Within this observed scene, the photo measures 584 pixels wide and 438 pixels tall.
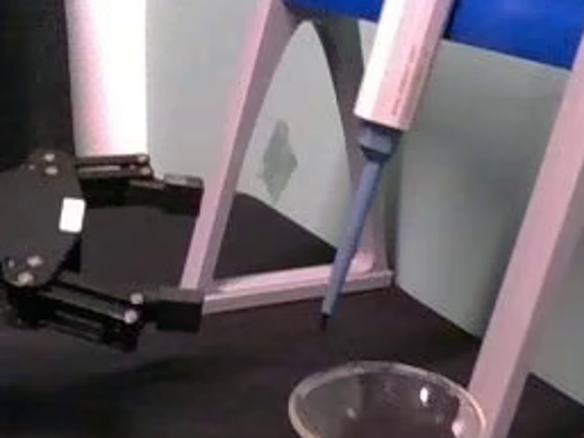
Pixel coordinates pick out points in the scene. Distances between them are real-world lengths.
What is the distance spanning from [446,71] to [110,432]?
0.327 meters

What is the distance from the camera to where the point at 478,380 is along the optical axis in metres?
0.373

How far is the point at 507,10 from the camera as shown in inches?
15.81

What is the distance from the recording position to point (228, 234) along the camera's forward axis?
78.4 cm

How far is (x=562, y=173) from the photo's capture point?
1.153 feet

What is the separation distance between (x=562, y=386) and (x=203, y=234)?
0.249 m

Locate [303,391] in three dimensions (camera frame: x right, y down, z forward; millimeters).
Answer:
(3, 40, 204)

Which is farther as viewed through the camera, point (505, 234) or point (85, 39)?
point (85, 39)

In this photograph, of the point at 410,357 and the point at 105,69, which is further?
the point at 105,69

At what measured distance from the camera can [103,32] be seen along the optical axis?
3.641 ft

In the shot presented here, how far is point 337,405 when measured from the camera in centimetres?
21.1

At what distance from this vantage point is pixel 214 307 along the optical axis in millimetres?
610

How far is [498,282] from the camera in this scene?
0.580m

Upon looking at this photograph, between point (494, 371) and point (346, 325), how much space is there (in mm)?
240

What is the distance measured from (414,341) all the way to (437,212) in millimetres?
103

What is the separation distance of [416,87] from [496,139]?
16.6 centimetres

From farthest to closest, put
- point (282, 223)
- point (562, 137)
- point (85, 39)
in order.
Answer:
point (85, 39) → point (282, 223) → point (562, 137)

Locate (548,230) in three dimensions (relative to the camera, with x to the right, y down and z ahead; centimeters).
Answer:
(10.3, 0.4, 35.3)

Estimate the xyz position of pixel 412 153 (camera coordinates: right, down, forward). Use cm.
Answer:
(8.9, -4.7, 65.8)

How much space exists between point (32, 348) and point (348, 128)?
258 mm

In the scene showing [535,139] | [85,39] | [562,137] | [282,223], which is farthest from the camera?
[85,39]

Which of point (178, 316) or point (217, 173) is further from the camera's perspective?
point (217, 173)

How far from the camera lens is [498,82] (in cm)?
56.9
